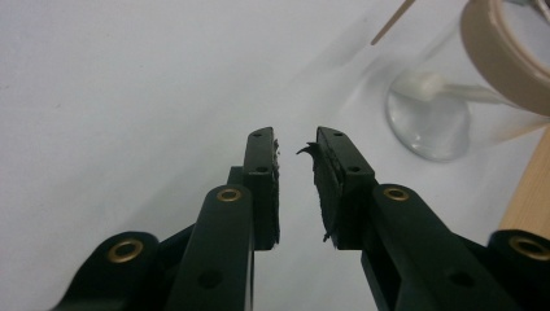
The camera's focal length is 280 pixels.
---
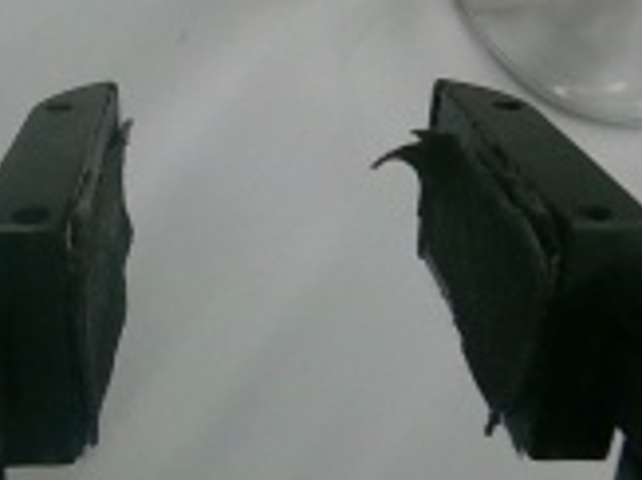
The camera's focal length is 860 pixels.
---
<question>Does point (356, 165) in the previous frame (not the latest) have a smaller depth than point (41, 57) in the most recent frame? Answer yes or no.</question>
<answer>yes</answer>
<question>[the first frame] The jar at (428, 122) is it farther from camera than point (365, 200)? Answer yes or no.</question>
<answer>yes</answer>
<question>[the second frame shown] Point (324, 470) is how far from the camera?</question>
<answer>17 centimeters</answer>
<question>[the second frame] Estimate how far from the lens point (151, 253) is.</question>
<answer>17 centimeters</answer>
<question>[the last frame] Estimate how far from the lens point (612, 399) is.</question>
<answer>9 centimeters</answer>
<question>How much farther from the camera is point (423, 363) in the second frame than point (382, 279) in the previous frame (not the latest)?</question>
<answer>12 centimeters</answer>
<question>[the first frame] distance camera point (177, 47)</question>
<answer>20 centimeters</answer>
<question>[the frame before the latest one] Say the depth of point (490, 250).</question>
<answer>6 centimeters</answer>
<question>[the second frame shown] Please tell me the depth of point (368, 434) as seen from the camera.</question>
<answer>18 centimeters</answer>
